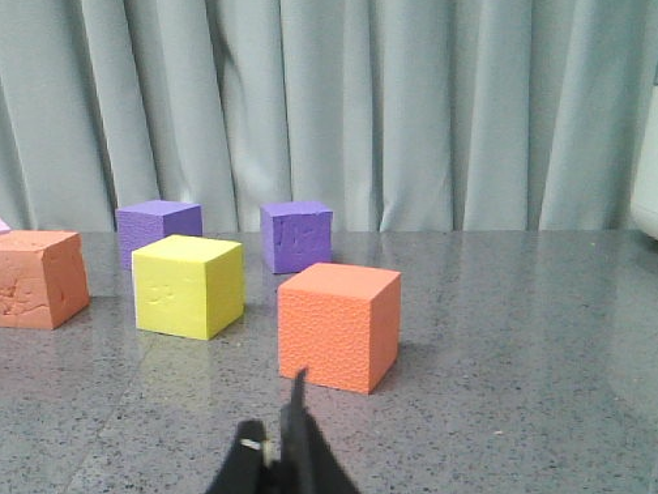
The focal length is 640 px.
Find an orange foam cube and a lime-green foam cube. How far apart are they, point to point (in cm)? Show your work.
Orange foam cube: at (338, 309), depth ≈ 37.1 cm
Lime-green foam cube: at (187, 276), depth ≈ 45.2 cm
Offset in the image plane ≈ 10.0 cm
Depth offset = 45.2 − 37.1 = 8.1 cm
Distance = √(offset in the image plane² + depth offset²) = √(10.0² + 8.1²) = 12.9 cm
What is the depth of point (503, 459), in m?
0.32
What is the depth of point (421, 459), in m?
0.32
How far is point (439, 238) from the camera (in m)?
0.73
